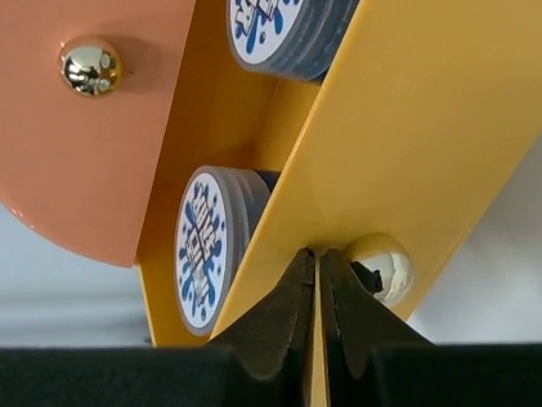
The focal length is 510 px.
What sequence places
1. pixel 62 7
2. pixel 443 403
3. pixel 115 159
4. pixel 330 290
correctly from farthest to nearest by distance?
1. pixel 115 159
2. pixel 62 7
3. pixel 330 290
4. pixel 443 403

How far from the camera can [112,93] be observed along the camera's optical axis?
0.762 feet

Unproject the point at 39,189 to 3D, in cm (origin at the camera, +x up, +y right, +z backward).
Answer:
(0.6, -10.6, -24.4)

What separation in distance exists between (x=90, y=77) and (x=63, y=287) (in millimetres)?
702

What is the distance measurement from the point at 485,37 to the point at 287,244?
3.00 inches

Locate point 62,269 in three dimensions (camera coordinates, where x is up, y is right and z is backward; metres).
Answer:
(-0.102, -0.320, -0.824)

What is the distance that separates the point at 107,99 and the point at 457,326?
0.23m

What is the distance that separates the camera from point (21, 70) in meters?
0.22

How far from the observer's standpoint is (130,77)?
231 mm

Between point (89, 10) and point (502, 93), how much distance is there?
0.17 metres

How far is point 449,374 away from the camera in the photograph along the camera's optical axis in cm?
3.2

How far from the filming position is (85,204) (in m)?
0.25

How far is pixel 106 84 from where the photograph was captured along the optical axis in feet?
0.73

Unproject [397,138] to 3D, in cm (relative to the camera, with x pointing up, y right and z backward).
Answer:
(1.8, 3.4, -13.4)

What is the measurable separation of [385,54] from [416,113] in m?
0.02

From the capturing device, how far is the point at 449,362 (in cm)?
3.3

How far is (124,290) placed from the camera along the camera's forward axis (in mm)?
895

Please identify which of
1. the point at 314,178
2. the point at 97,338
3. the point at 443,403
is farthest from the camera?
the point at 97,338

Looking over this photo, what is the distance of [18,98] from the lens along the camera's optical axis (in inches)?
8.76

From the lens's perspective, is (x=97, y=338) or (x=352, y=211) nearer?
(x=352, y=211)

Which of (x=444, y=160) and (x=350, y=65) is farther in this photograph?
(x=444, y=160)

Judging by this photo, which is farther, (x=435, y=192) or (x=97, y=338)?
(x=97, y=338)

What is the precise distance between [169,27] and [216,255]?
0.360 feet
